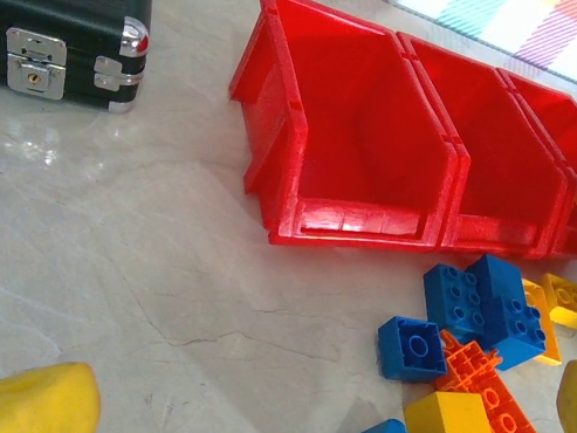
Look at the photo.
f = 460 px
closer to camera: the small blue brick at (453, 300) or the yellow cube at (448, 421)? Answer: yellow cube
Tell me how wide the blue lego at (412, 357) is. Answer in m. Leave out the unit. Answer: 0.037
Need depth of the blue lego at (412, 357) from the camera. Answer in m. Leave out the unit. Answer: 0.263
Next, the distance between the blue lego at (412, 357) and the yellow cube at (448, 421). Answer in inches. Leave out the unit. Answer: 1.6
